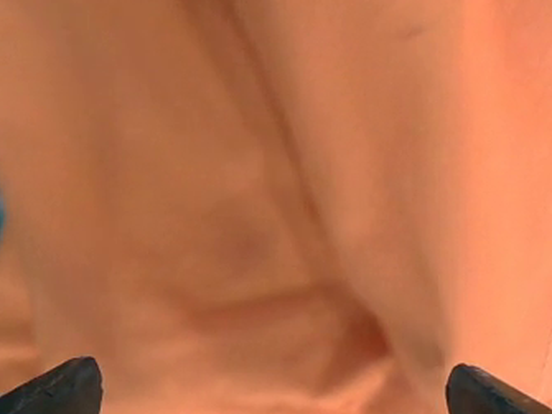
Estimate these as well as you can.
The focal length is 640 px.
gap fingertips the orange cloth @ (325, 152) (millimetres):
53
